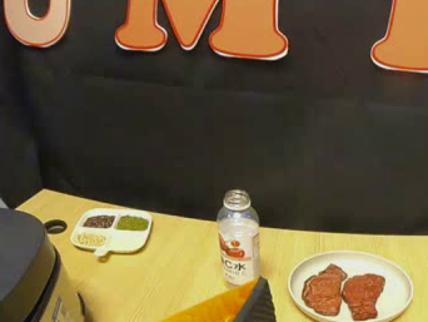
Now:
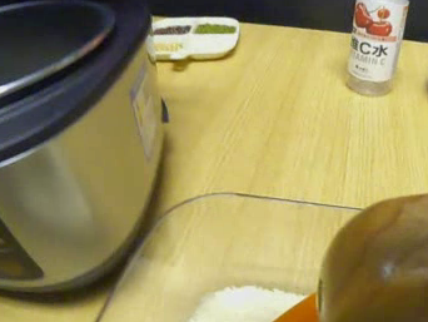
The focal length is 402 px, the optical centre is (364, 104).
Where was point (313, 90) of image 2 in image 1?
[198, 288]
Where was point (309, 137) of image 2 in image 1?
out of view
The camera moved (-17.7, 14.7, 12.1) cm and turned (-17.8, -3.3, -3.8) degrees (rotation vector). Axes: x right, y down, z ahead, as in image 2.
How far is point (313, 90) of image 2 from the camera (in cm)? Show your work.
Match in image 1: (198, 288)
Lens distortion: too large to triangulate
Depth ≈ 48.1 cm
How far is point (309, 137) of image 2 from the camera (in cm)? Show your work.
Match in image 1: out of view, so can't triangulate
Depth ≈ 39.4 cm
